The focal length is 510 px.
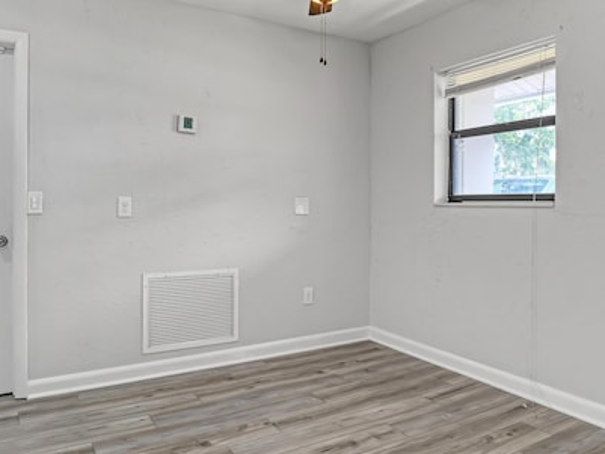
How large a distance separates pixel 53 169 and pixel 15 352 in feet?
3.51

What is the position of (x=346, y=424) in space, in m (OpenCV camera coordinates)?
(0.22, 1.01, 2.70)

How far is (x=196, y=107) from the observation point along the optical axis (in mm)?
3442

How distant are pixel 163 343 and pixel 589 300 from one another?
2528 millimetres

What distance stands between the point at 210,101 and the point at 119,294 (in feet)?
4.63

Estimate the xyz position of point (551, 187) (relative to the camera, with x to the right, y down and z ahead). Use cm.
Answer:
(142, -23, 295)

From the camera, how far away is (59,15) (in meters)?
2.98

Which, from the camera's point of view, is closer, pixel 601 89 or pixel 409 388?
pixel 601 89

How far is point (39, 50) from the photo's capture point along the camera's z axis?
294cm

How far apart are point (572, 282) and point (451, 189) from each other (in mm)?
1094

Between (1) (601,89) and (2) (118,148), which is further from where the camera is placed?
(2) (118,148)

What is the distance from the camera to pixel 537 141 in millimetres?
3038

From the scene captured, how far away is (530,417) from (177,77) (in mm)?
2916

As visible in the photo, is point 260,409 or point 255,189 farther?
point 255,189

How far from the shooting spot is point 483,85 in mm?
3323

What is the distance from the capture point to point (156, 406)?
291 cm

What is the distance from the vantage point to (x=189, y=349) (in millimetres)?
3483

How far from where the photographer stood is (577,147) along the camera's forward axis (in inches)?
108

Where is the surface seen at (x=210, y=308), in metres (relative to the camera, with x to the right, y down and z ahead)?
(-0.63, 0.55, 3.54)

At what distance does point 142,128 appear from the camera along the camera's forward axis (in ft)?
10.7

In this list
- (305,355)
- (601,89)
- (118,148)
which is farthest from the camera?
(305,355)

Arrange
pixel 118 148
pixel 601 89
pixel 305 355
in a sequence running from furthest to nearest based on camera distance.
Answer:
1. pixel 305 355
2. pixel 118 148
3. pixel 601 89

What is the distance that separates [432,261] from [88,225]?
7.61 ft
